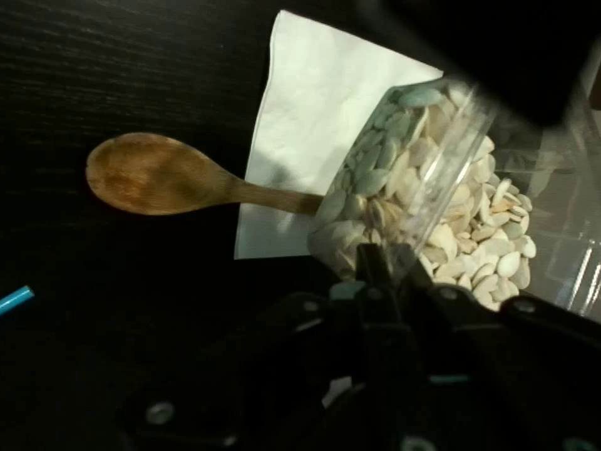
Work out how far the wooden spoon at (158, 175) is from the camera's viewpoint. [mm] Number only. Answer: 271
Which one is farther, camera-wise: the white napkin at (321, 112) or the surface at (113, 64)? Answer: white napkin at (321, 112)
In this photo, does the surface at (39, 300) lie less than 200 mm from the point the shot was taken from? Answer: No.
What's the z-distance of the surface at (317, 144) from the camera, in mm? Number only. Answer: 343
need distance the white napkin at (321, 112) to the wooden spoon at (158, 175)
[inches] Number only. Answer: 5.1
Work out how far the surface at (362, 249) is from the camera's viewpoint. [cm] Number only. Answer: 16.2
